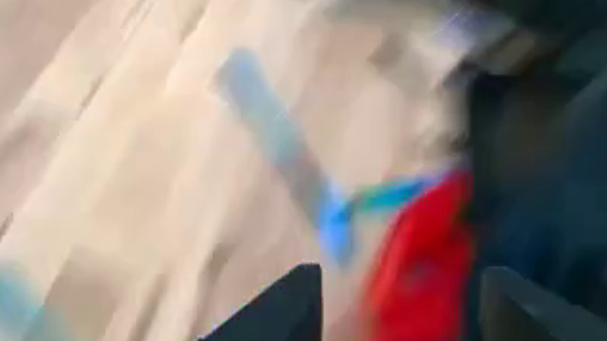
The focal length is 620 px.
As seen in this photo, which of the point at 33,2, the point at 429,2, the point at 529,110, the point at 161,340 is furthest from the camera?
the point at 429,2

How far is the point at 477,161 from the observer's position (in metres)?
0.278

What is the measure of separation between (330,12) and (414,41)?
10.0cm

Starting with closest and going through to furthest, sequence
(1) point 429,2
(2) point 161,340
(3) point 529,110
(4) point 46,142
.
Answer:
(3) point 529,110 → (2) point 161,340 → (4) point 46,142 → (1) point 429,2

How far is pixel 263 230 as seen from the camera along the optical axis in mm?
495

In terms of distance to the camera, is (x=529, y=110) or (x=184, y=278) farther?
(x=184, y=278)

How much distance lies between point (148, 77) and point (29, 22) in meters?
0.106

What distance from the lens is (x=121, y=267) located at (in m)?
0.441

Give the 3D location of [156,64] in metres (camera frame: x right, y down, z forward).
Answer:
(-0.128, -0.092, 0.560)

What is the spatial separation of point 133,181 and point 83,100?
0.275ft

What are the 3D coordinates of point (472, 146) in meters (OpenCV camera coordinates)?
(0.078, -0.011, 0.283)

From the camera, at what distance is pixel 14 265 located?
16.57 inches

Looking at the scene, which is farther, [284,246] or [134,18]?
[134,18]

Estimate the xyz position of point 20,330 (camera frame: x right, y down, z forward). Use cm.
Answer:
(-17.6, 10.0, 39.9)

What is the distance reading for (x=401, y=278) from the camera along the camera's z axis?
0.447m

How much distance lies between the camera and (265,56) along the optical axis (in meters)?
0.607

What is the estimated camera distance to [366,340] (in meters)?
0.468

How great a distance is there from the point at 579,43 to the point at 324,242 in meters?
0.296

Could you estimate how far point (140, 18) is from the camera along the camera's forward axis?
1.918 feet

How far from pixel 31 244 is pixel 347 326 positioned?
0.230m

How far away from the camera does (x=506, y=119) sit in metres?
0.259

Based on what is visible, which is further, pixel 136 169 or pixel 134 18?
pixel 134 18

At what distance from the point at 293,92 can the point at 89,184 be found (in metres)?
0.209
